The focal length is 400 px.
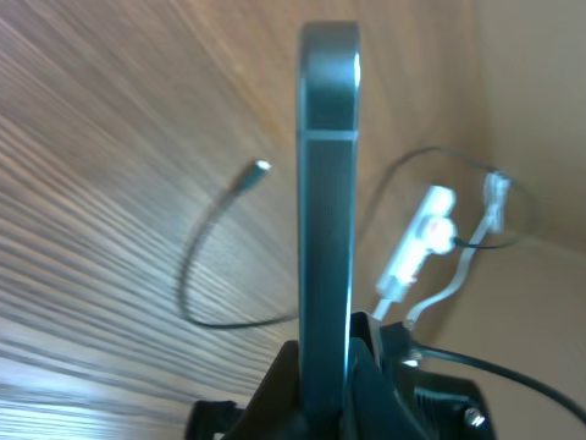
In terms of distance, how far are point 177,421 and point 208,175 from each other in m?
0.24

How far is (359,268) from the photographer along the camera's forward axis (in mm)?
548

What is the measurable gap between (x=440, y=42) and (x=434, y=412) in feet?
1.65

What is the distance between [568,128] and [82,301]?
737 mm

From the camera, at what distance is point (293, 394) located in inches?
2.82

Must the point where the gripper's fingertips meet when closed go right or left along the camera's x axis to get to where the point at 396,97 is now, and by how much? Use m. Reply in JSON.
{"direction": "right", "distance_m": 0.122}

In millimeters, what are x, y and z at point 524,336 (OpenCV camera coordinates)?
(518, 261, 842)

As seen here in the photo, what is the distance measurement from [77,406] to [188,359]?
0.305ft

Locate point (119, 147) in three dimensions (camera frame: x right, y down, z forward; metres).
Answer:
(-0.114, -0.048, 0.269)

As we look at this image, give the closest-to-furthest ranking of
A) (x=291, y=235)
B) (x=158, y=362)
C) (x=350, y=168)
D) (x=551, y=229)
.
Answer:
(x=350, y=168) < (x=158, y=362) < (x=291, y=235) < (x=551, y=229)

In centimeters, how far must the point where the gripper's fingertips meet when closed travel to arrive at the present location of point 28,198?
22.3

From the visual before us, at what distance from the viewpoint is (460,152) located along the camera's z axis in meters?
0.68

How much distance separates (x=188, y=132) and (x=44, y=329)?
165 mm

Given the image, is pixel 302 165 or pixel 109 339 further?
pixel 109 339

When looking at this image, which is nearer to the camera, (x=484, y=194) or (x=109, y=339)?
(x=109, y=339)

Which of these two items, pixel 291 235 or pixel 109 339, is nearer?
pixel 109 339

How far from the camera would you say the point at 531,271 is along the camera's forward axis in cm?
90.1

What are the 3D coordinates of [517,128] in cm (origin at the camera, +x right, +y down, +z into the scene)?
(41.7, -17.0, 70.3)

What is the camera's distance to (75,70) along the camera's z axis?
9.38 inches

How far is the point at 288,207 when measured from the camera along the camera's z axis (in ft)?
1.33

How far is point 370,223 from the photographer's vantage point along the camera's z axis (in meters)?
0.53

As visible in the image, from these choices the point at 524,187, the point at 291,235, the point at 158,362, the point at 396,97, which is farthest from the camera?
the point at 524,187

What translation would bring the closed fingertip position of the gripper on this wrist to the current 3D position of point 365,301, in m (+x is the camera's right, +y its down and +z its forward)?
(0.104, 0.089, 0.498)

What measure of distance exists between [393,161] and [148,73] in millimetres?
350

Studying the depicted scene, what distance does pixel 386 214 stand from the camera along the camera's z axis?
55.6 cm

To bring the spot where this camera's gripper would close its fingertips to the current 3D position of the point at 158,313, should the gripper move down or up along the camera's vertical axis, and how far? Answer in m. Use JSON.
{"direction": "down", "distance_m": 0.043}

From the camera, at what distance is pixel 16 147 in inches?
9.08
